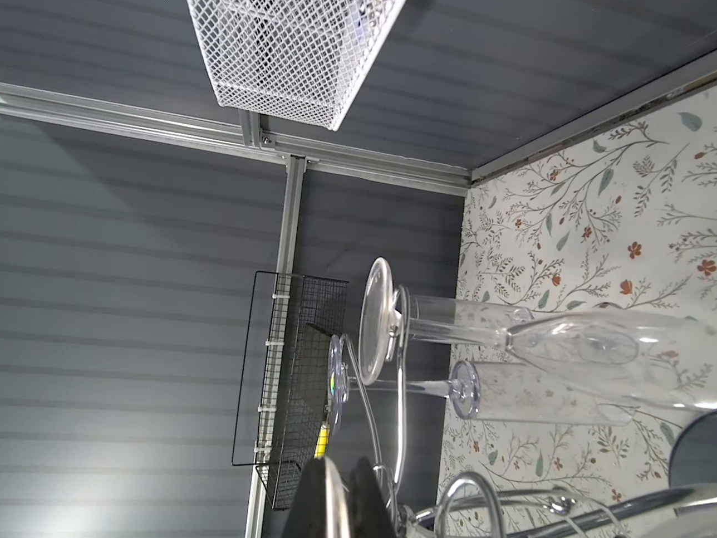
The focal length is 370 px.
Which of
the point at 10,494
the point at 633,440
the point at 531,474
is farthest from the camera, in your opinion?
the point at 10,494

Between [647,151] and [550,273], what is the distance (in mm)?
184

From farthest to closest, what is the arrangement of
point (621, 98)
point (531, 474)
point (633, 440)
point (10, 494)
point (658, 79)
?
point (10, 494)
point (531, 474)
point (621, 98)
point (658, 79)
point (633, 440)

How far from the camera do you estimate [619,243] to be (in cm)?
45.2

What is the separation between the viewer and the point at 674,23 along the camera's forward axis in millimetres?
367

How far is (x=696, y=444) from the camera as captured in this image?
13.31 inches

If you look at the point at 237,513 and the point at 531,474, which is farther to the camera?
the point at 237,513

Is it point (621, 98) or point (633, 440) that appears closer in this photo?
point (633, 440)

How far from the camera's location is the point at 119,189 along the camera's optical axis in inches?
27.81

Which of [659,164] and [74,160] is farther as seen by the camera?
[74,160]

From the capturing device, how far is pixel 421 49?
0.439 metres

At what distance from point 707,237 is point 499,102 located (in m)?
0.294

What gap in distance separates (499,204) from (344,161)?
1.054 feet

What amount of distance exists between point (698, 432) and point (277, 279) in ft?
2.051

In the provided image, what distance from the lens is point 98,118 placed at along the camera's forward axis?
2.235 ft

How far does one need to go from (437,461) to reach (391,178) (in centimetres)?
60.4

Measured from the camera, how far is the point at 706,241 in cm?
36.5

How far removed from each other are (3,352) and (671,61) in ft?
3.547

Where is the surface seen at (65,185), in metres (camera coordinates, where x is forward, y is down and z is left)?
(0.684, -0.149, 0.559)

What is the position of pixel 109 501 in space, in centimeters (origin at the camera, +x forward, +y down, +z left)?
(69.7, 41.8, 48.0)

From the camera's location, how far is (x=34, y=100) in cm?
65.5

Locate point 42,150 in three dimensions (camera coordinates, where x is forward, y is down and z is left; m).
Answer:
(0.675, -0.211, 0.598)

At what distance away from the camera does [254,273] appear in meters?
0.765
